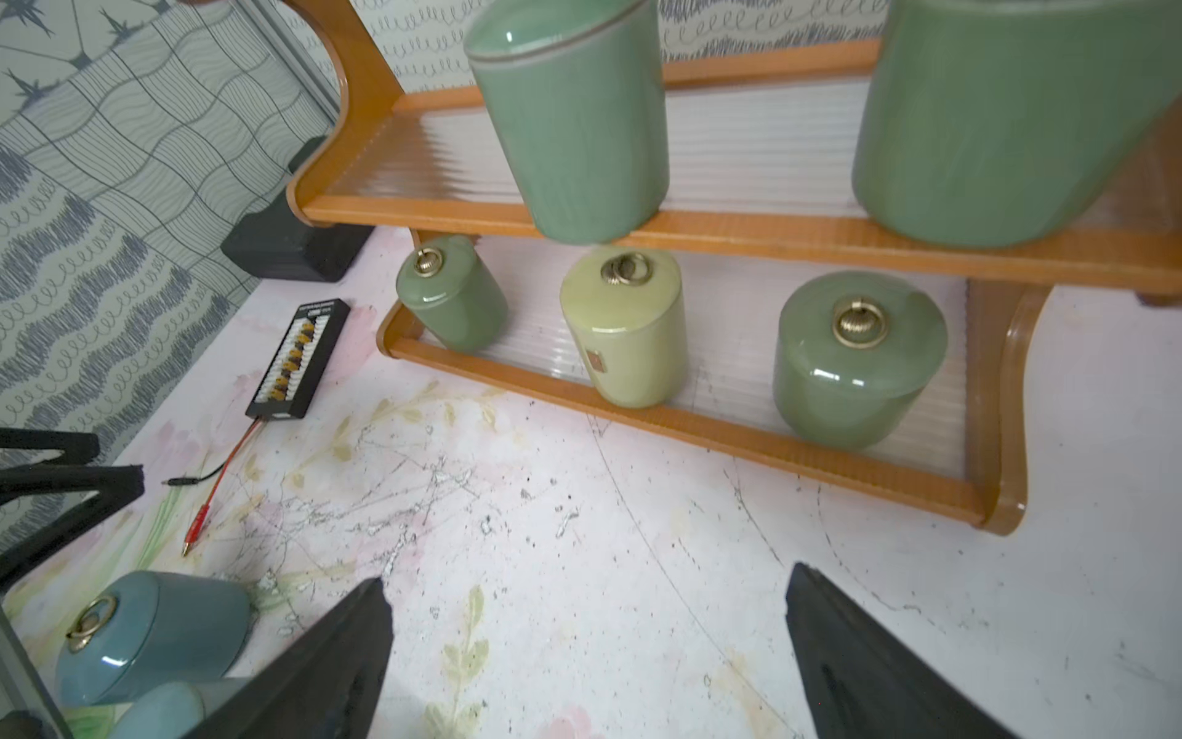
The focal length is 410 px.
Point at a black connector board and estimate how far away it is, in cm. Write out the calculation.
Position in the image: (289, 383)
Endpoints: (273, 418), (328, 300)
Size in the image = √((328 - 273)² + (418 - 300)²) = 130 px
Actual size ≈ 14.2 cm
Depth = focal length × actual size / size in the image = 410 × 14.2 / 130 = 44.8 cm
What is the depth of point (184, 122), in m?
0.55
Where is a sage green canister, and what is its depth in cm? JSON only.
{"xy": [564, 60], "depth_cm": 15.0}
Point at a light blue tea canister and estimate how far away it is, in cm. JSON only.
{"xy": [162, 629], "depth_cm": 29.1}
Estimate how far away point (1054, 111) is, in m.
0.11
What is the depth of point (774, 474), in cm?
28.3
